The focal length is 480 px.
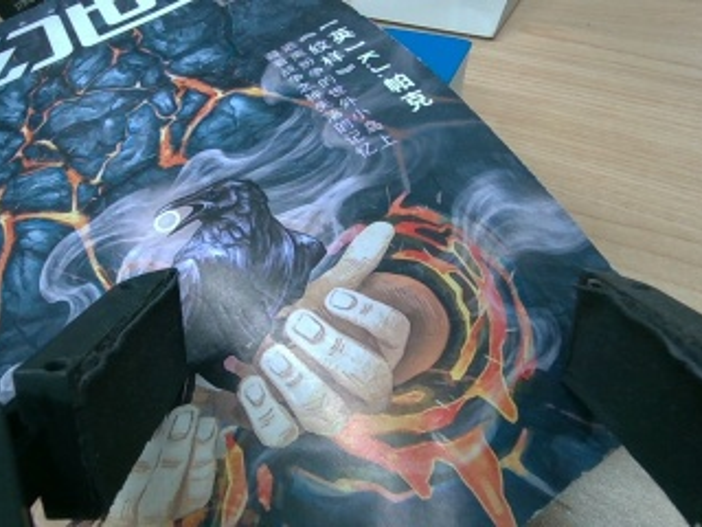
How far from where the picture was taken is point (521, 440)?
0.08 metres

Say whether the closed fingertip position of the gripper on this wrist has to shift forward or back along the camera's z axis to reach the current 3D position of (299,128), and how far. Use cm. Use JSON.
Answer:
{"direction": "forward", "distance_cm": 2.1}

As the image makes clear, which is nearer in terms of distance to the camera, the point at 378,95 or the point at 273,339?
the point at 273,339

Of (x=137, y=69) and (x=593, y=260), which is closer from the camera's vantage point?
(x=593, y=260)

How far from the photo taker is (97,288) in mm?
110

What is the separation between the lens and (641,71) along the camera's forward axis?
0.20 metres

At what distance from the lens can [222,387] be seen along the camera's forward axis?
88 mm

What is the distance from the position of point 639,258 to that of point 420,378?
10.3 cm

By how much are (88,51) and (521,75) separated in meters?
0.17

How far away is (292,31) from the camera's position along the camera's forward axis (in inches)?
6.34

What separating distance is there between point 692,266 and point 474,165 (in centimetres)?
8.5

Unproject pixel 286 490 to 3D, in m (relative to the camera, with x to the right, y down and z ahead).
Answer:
(-0.011, 0.040, 0.083)

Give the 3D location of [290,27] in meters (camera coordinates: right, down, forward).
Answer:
(-0.021, -0.081, 0.163)

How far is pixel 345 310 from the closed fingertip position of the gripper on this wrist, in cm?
1.5

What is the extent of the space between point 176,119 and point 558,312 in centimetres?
11.9

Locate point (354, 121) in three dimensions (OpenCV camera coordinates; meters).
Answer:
(0.001, -0.039, 0.131)

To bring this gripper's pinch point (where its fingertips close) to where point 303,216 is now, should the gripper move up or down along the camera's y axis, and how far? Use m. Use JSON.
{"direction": "up", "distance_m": 0.018}

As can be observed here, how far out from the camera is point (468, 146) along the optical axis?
0.12 metres

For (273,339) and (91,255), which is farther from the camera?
(91,255)

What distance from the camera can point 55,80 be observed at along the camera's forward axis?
167 mm

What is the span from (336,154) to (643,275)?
4.05 inches

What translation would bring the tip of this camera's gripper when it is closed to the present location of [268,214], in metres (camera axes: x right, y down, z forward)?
(-0.025, -0.019, 0.005)

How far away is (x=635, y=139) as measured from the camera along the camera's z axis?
0.18 metres

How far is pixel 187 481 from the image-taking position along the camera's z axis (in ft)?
0.28

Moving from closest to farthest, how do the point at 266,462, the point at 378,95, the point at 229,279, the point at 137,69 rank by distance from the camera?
the point at 266,462, the point at 229,279, the point at 378,95, the point at 137,69

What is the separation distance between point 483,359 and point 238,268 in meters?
0.06

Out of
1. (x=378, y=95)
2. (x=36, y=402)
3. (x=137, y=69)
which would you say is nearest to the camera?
(x=36, y=402)
